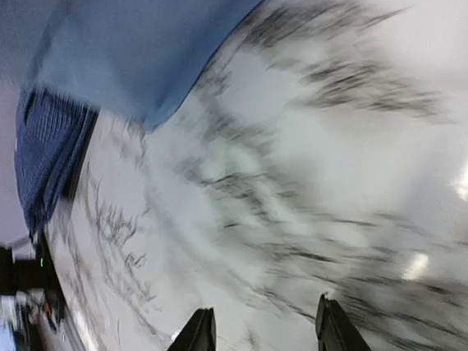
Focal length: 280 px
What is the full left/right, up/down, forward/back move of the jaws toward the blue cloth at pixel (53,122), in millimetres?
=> left 241, then up 26, then forward 214
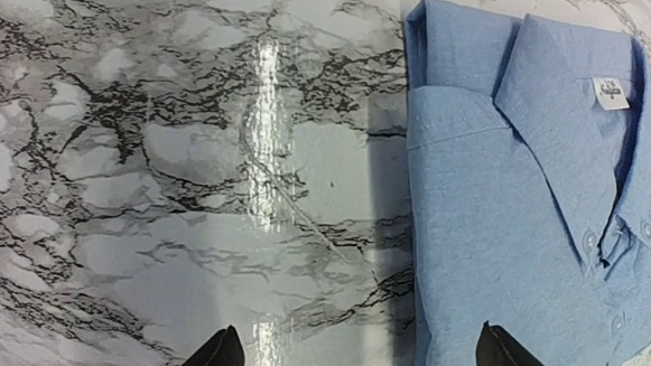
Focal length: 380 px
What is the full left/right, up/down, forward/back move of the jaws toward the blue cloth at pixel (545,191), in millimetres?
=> right 84, then up 7, then forward 72
